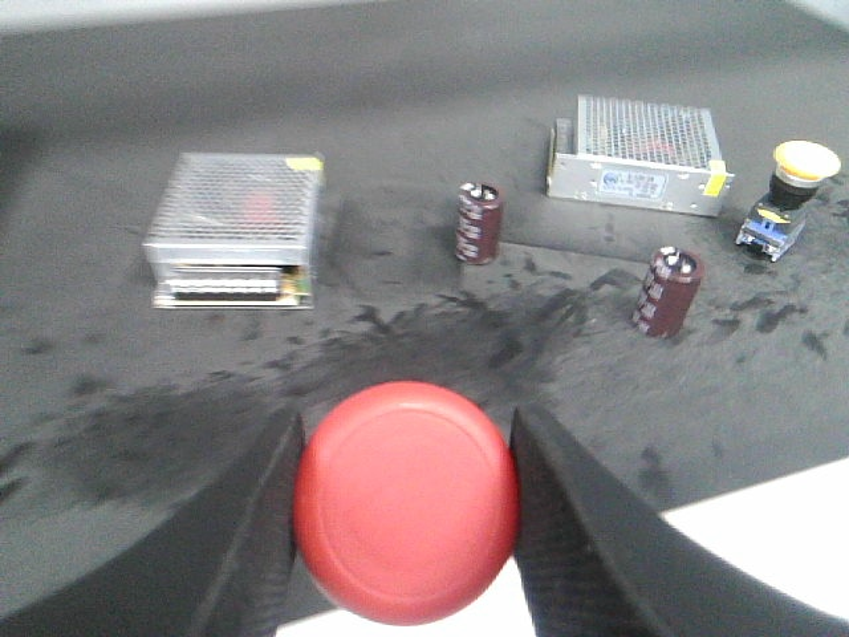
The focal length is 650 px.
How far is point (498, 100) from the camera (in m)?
0.653
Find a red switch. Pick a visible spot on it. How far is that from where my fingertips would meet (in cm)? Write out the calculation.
Where the fingertips would meet: pixel (411, 453), depth ≈ 12.0 cm
Red switch: pixel (406, 516), depth ≈ 8.9 cm
Forward = object depth - fingertip depth = 8.9 - 12.0 = -3.1 cm
Right of the fingertips ≈ -0.1 cm
Down from the fingertips ≈ 0.1 cm
Straight-line distance = √(forward² + right² + down²) = √((-3.1)² + (-0.1)² + 0.1²) = 3.1 cm
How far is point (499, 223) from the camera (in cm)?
44.9
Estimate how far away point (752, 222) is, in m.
0.467
